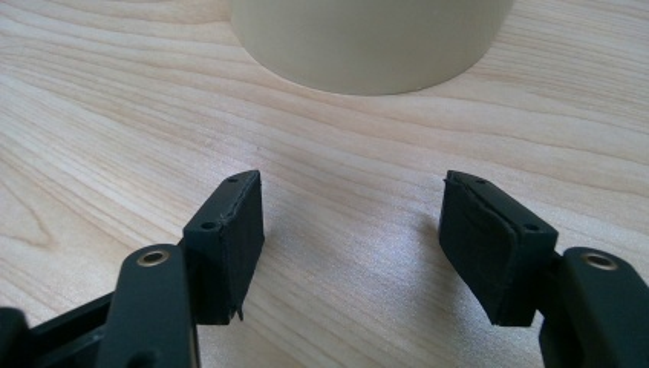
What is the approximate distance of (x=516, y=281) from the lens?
6.6 cm

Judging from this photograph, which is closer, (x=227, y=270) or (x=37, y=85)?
(x=227, y=270)

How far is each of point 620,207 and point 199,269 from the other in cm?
13.2

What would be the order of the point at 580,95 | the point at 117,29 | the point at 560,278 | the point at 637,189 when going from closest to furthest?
the point at 560,278 → the point at 637,189 → the point at 580,95 → the point at 117,29

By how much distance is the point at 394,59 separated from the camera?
126 millimetres

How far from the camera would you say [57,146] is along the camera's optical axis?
0.423 ft

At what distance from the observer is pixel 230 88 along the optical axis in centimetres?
14.2

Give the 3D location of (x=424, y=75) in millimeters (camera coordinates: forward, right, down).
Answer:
(134, 41, -44)

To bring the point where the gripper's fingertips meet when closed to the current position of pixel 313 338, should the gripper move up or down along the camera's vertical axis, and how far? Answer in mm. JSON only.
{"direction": "down", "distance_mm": 37}

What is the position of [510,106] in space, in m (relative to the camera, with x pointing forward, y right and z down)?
(0.133, 0.075, -0.031)

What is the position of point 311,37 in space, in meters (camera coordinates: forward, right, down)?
(0.124, -0.005, -0.054)

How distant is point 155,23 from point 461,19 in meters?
0.143

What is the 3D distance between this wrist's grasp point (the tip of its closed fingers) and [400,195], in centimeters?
1.8

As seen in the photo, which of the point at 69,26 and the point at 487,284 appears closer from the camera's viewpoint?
the point at 487,284

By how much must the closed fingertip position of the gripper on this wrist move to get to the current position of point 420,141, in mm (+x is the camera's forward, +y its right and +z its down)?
(13, 27, -22)

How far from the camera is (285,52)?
0.443ft

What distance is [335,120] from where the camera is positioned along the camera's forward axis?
0.432 ft

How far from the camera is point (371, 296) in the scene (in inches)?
3.87

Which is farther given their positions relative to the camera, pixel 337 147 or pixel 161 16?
pixel 161 16

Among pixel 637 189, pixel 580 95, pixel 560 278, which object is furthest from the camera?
pixel 580 95

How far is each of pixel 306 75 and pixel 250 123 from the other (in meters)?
0.031

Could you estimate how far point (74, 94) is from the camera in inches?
5.62

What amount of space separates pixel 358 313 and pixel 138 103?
0.121 m

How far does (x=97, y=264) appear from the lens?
0.105 metres

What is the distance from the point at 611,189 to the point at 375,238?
0.084m

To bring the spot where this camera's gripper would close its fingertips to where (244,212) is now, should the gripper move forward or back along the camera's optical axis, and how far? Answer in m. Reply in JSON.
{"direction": "back", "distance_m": 0.035}

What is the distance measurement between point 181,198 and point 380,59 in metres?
0.089
